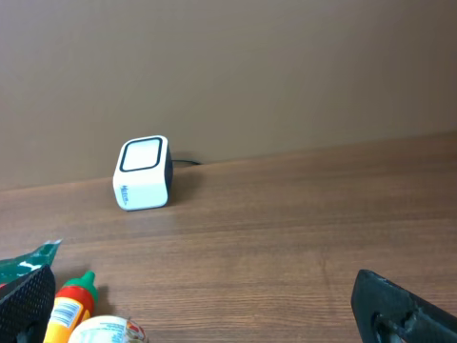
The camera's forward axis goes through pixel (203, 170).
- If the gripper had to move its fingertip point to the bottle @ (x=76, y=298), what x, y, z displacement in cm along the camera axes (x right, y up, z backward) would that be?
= [-12.6, -9.3, -21.1]
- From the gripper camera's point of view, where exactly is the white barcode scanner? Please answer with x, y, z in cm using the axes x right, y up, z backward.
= [-9.9, 0.4, -51.6]
